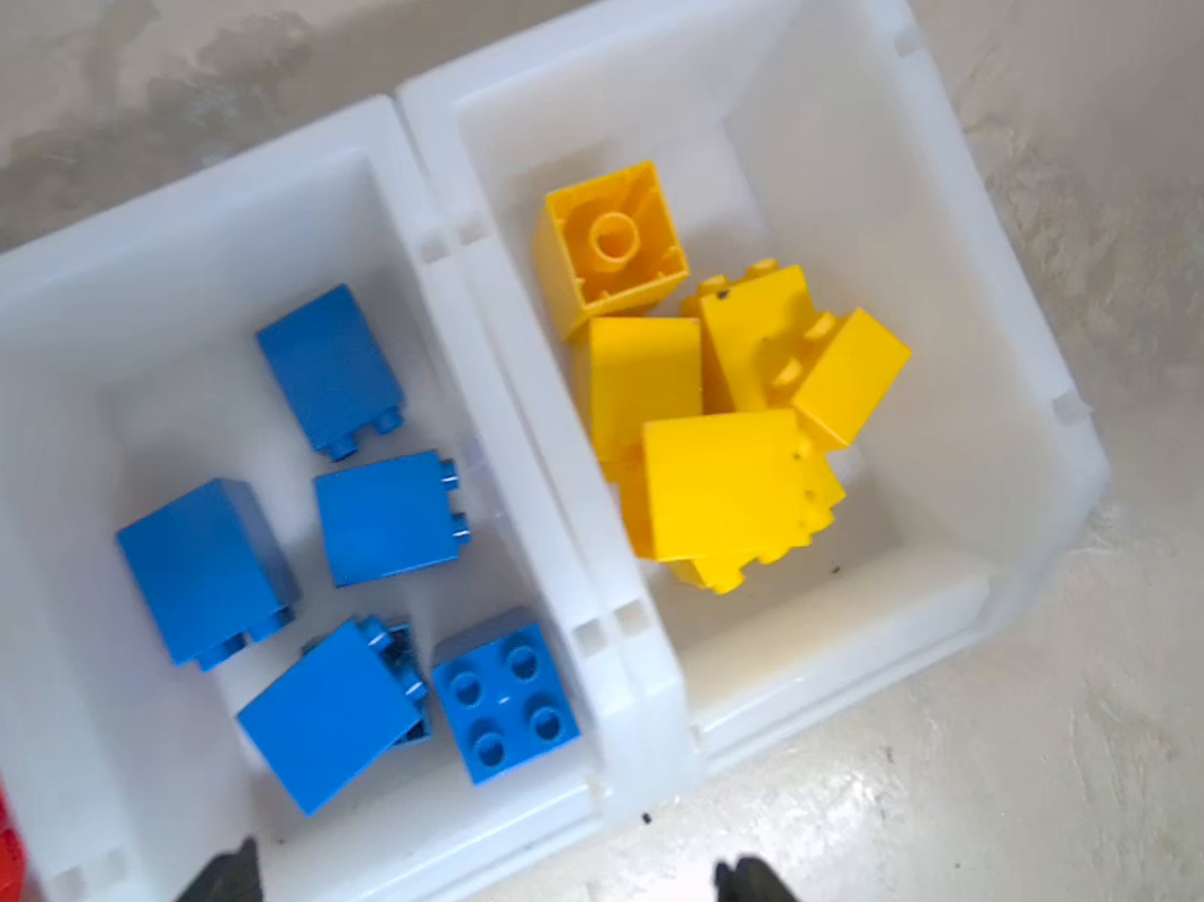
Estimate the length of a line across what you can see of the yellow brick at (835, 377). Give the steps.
Real size ≈ 3.2 cm
Edge pixels: (802, 425), (875, 320)
Apparent size = sqrt((875 - 802)^2 + (425 - 320)^2) = 128 px
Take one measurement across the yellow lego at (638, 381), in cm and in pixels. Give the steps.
Real size ≈ 3.5 cm
Edge pixels: (638, 318), (638, 449)
Apparent size = 449 - 318 = 131 px
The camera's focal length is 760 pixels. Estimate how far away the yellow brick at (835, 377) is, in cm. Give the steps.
Distance = focal length * real size / apparent size = 760 * 3.2 / 128 = 19.0 cm
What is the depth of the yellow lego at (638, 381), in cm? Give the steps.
Distance = focal length * real size / apparent size = 760 * 3.5 / 131 = 20.3 cm
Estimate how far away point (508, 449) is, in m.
0.17
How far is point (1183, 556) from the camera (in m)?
0.25
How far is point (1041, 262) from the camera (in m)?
0.26
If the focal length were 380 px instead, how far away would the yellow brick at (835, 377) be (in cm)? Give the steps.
Distance = focal length * real size / apparent size = 380 * 3.2 / 128 = 9.5 cm
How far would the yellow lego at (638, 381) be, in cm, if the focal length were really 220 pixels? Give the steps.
Distance = focal length * real size / apparent size = 220 * 3.5 / 131 = 5.9 cm
